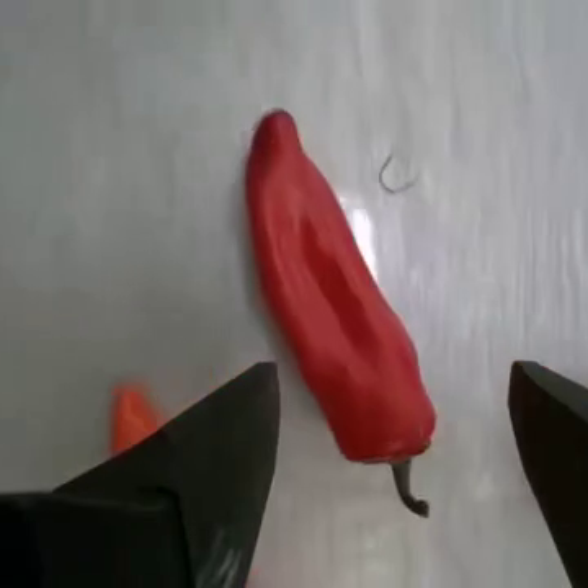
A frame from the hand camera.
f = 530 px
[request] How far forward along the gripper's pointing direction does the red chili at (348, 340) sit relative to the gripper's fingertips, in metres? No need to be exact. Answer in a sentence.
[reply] The approach-axis offset between the TCP and the red chili at (348, 340) is 0.08 metres.
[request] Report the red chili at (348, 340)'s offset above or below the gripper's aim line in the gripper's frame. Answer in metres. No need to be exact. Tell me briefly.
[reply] You'd move 0.03 metres down.
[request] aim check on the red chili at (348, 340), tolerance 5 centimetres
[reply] Yes
